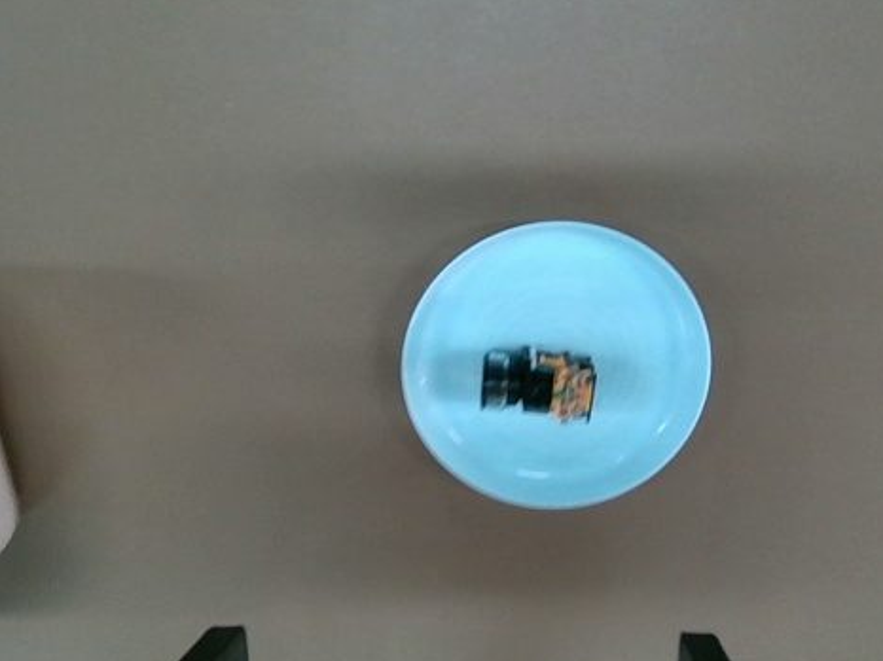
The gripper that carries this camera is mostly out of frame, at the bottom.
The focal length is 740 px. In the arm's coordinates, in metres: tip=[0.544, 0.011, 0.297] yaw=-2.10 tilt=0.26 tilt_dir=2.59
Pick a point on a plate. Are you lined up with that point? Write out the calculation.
Plate: pixel (552, 267)
Going straight down, the gripper lands at: (496, 304)
Offset right in the image: about 0.034 m
Offset up in the image: about 0.022 m
Image right, in the arm's axes = (cos(yaw), sin(yaw)) = (cos(-2.10), sin(-2.10)) = (-0.505, -0.863)
Image up, in the arm's axes = (-sin(yaw), cos(yaw)) = (0.863, -0.505)
Move = offset right * image right + offset up * image up = 0.034 * (-0.505, -0.863) + 0.022 * (0.863, -0.505) = (0.002, -0.040) m
Target = tip + move = (0.544, 0.011) + (0.002, -0.040) = (0.546, -0.029) m
Distance to move = sqrt(0.002^2 + (-0.040)^2) = 0.040 m
Lined up (within 0.02 m)? 0.040 >= 0.02, so no
